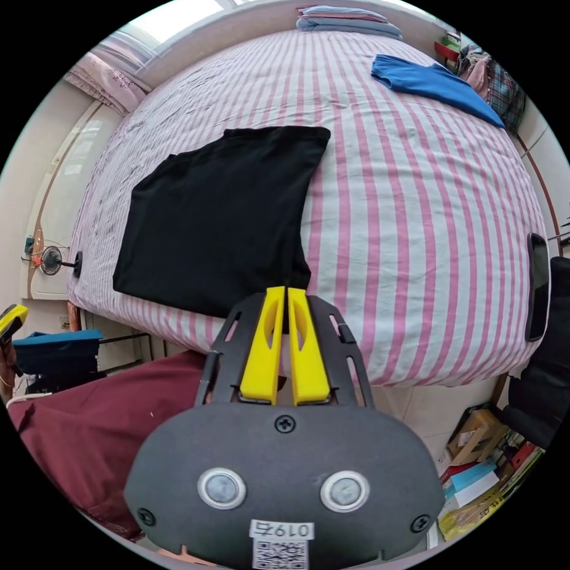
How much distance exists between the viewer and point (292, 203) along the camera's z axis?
0.223 meters

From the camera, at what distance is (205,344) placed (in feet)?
0.863

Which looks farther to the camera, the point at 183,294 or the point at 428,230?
the point at 183,294

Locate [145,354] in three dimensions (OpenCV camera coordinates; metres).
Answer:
(-1.335, 0.645, 1.232)

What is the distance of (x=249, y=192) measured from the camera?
0.823ft

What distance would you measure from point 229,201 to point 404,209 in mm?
267

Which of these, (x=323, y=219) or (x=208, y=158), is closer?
(x=323, y=219)

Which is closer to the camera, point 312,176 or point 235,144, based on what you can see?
point 312,176

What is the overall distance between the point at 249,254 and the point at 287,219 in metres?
0.070

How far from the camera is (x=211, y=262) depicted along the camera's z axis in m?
0.255

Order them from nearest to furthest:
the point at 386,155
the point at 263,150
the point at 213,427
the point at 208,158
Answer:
the point at 213,427
the point at 386,155
the point at 263,150
the point at 208,158

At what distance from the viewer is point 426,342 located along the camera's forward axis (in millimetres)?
168

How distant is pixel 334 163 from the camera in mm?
225

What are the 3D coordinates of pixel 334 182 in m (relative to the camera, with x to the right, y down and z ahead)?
(0.073, -0.153, 0.225)

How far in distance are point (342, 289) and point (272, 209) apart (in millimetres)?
147

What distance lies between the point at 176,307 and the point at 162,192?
29.6 centimetres

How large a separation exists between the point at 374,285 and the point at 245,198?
22.8 centimetres

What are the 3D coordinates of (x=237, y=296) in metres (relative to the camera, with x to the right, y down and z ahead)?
(-0.067, 0.016, 0.233)

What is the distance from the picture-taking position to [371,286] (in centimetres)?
19.8

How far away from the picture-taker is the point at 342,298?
0.694 feet

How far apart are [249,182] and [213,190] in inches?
3.07

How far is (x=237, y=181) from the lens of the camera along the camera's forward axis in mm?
262

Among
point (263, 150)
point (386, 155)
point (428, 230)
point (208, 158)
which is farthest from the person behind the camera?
point (208, 158)
